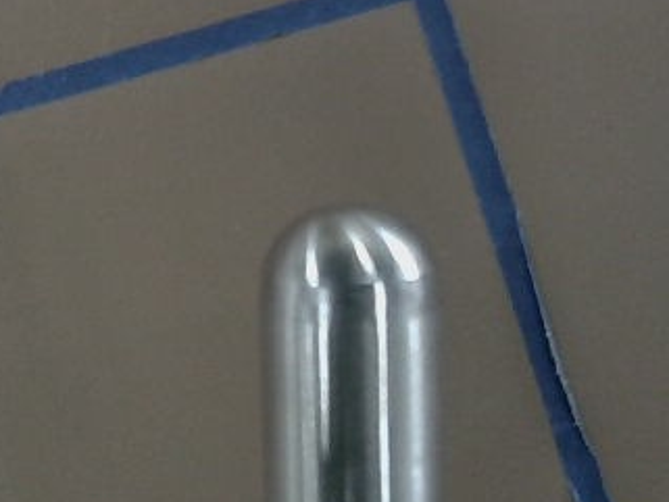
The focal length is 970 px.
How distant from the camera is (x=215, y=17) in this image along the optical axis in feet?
0.945

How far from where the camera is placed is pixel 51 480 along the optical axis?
0.915 ft

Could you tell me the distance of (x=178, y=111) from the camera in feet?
0.938

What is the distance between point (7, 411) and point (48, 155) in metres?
0.076

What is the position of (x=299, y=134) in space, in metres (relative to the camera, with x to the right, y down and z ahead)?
(-0.011, -0.035, 0.285)

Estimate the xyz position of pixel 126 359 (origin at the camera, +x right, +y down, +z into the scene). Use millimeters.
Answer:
(-61, 31, 281)

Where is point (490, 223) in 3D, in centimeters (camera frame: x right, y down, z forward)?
(4.5, -0.8, 28.2)

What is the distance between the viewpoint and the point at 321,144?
28.5 centimetres

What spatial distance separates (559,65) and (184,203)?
0.117 meters

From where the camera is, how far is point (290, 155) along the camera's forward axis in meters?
0.284

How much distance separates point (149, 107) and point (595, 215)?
0.134 m

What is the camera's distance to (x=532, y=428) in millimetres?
278

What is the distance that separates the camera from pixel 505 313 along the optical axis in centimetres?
28.0

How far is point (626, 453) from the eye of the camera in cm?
27.8

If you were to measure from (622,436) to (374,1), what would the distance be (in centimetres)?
14.4

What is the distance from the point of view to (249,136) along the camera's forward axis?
285mm

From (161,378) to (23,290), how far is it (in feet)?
0.159

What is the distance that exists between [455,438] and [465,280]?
0.045 metres
